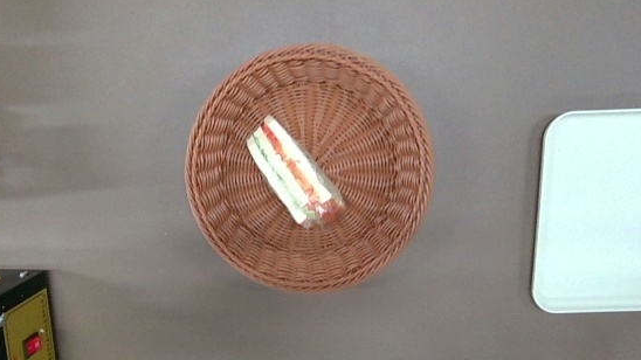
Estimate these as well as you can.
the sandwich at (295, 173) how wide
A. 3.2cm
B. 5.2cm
B. 5.2cm
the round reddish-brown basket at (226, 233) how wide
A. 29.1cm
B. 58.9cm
A. 29.1cm
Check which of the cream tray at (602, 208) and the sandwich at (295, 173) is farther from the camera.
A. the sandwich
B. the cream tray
B. the cream tray
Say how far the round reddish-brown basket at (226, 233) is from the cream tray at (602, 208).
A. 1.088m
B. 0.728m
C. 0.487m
C. 0.487m
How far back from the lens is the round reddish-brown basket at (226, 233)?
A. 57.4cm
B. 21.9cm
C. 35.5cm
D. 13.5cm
A. 57.4cm
